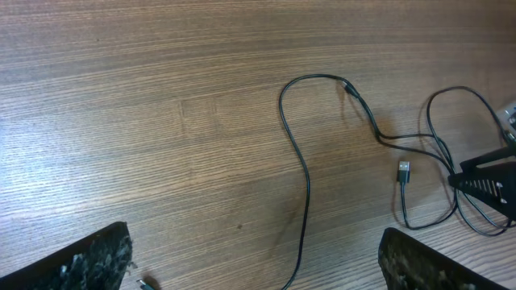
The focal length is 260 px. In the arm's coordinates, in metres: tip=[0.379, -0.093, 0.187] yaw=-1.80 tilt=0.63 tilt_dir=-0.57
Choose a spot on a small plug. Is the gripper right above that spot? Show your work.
Small plug: pixel (404, 168)
Going straight down, the gripper lands at: (212, 199)
Error right in the image ≈ 0.259 m
Error up in the image ≈ 0.040 m
Image right, in the arm's axes = (cos(yaw), sin(yaw)) = (cos(-1.80), sin(-1.80)) = (-0.227, -0.974)
Image up, in the arm's axes = (-sin(yaw), cos(yaw)) = (0.974, -0.227)
Move = error right × image right + error up × image up = 0.259 × (-0.227, -0.974) + 0.040 × (0.974, -0.227) = (-0.020, -0.261) m
Target = tip + move = (0.379, -0.093) + (-0.020, -0.261) = (0.359, -0.354) m
Length of the move = √((-0.020)² + (-0.261)²) = 0.262 m
Lined up (within 0.02 m)? 0.262 ≥ 0.02, so no
